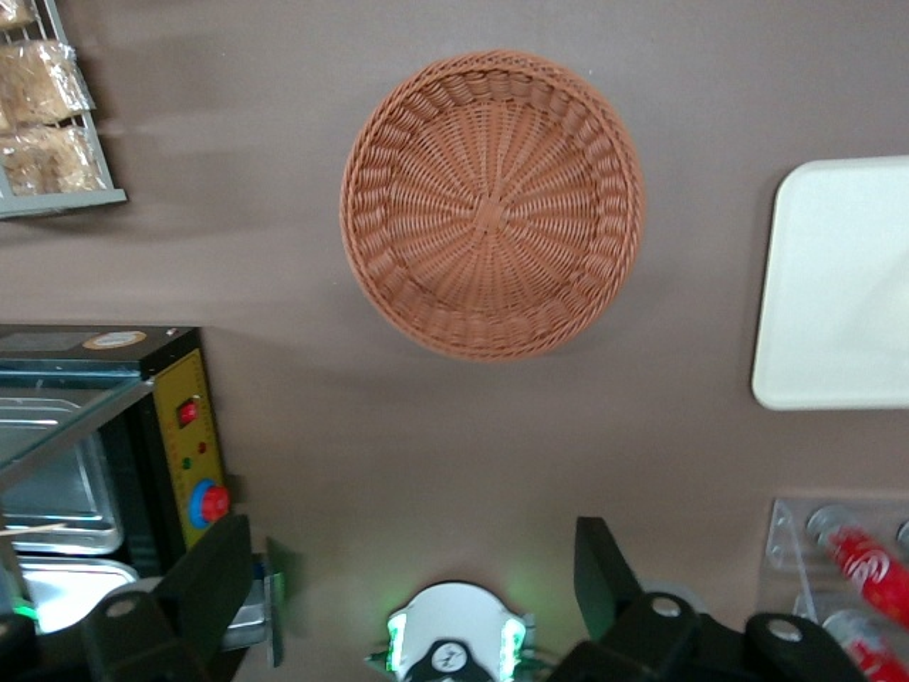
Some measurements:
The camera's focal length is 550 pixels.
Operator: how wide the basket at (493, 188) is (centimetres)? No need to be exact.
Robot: roughly 29 centimetres
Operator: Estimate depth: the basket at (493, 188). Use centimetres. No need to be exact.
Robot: roughly 56 centimetres
